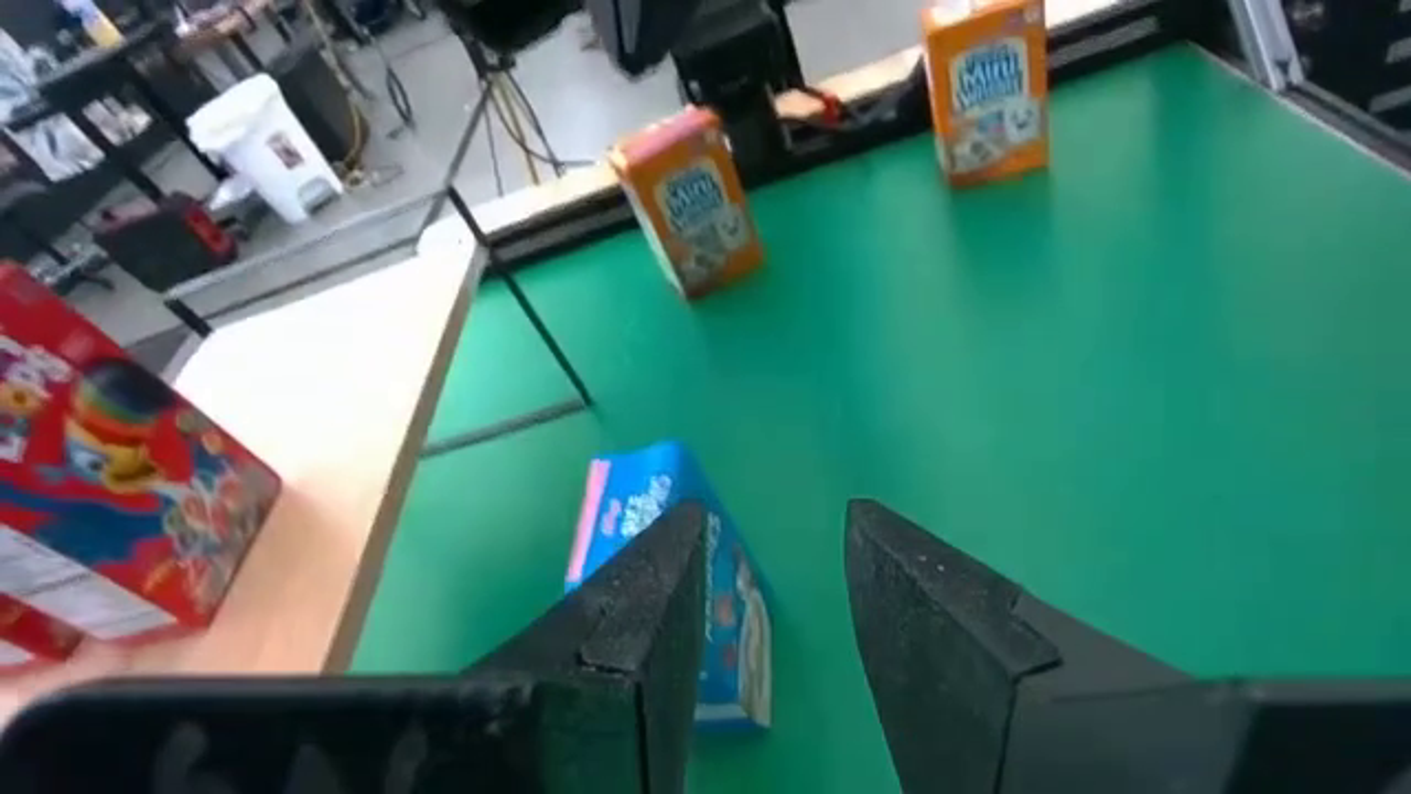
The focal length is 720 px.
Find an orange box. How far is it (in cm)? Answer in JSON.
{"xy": [673, 164], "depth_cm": 48.5}
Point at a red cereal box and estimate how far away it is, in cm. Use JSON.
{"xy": [139, 492], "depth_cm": 24.8}
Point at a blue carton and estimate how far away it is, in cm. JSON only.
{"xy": [649, 477], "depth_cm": 26.6}
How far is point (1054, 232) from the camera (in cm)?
47.0
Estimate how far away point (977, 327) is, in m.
0.43
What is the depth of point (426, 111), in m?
4.21
